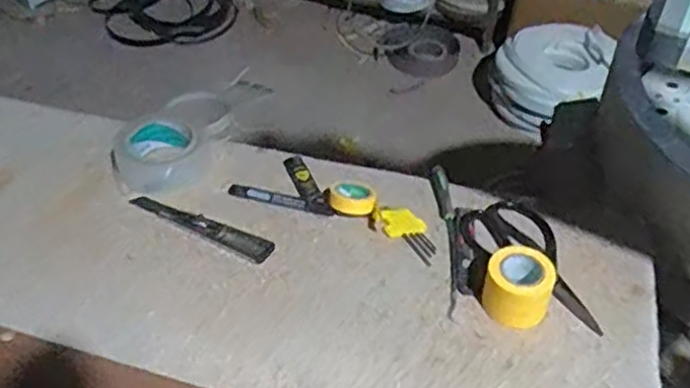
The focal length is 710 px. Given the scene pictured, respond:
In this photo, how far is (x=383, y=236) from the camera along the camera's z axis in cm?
82.1

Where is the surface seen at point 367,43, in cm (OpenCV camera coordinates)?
(8.7, -57.7, 271.8)

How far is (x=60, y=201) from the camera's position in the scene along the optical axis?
872 millimetres

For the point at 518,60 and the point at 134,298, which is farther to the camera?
the point at 518,60

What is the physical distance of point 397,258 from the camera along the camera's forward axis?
0.80 metres

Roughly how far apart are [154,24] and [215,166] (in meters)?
2.10

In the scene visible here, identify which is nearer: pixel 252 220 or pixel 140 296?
pixel 140 296

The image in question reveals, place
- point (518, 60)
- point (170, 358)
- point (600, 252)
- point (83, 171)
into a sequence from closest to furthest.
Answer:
point (170, 358), point (600, 252), point (83, 171), point (518, 60)

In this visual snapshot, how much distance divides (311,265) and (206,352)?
0.493 ft

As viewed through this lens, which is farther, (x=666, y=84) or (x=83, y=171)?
(x=666, y=84)

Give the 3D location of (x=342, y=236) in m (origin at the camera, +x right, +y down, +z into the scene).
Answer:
(-0.003, 0.049, 0.818)

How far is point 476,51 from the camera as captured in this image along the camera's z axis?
2.61m

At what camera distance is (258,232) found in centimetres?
81.0

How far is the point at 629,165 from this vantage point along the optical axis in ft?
2.92

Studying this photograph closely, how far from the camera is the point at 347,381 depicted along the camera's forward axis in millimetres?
677

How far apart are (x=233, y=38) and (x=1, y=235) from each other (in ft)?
6.74

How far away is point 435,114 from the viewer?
2.45 meters

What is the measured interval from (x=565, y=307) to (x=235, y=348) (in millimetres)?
346

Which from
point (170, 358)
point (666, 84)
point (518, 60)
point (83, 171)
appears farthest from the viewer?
point (518, 60)

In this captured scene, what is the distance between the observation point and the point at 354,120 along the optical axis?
8.271ft

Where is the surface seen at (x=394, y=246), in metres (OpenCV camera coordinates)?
(0.056, 0.060, 0.809)

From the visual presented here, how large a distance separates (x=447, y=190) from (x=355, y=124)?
1674 mm

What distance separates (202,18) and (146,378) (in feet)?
7.82
